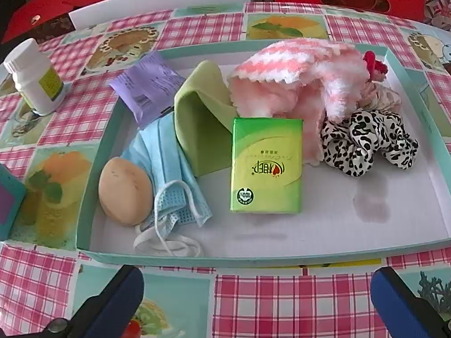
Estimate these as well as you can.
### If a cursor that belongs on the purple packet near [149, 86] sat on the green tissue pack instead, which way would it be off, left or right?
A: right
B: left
A

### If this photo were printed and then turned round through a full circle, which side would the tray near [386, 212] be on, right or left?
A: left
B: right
B

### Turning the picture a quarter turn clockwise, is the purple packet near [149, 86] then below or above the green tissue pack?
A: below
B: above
B

